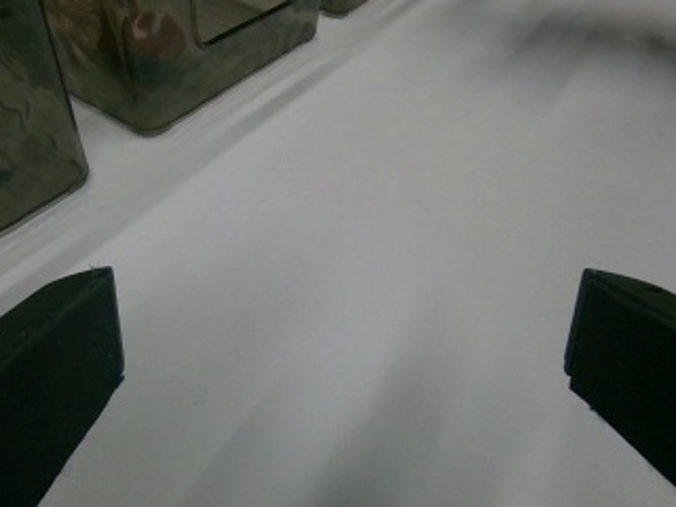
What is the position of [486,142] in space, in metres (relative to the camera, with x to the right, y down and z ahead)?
(0.079, -0.059, 0.251)

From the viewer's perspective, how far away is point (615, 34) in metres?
0.371

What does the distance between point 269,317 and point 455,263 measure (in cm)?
8.0

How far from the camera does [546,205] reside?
223 millimetres

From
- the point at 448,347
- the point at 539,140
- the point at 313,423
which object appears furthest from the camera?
the point at 539,140

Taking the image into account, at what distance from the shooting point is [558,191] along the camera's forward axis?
0.233 metres

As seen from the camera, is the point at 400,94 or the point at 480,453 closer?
the point at 480,453

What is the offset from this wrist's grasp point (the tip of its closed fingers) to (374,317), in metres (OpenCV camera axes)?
(0.012, 0.016, 0.053)

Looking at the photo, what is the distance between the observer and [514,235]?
0.207 metres

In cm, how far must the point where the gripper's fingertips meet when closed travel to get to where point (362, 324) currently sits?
5.3

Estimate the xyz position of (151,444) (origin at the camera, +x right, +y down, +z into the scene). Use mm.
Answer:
(-53, 54, 125)

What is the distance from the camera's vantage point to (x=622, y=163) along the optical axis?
0.257 meters

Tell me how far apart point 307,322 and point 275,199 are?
0.203 ft

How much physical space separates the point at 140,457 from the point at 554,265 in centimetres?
17.2

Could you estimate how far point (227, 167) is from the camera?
0.205 meters

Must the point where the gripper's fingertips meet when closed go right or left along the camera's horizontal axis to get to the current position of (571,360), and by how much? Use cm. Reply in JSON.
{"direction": "right", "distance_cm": 4.3}

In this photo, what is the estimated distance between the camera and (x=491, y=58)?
1.039 ft

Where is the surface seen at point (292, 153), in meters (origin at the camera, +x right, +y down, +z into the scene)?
(-0.022, -0.048, 0.219)

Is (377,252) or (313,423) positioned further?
(377,252)

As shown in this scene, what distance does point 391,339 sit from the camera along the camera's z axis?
0.530 feet

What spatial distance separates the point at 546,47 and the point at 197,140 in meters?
0.267

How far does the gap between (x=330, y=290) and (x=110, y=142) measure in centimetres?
12.5

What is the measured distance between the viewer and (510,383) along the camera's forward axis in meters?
0.158

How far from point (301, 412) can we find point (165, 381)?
0.043 meters

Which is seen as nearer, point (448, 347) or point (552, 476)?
point (552, 476)

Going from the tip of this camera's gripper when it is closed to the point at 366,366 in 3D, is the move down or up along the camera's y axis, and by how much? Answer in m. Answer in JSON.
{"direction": "down", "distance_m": 0.030}

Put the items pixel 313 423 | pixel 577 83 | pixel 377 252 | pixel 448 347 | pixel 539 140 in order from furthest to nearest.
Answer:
1. pixel 577 83
2. pixel 539 140
3. pixel 377 252
4. pixel 448 347
5. pixel 313 423
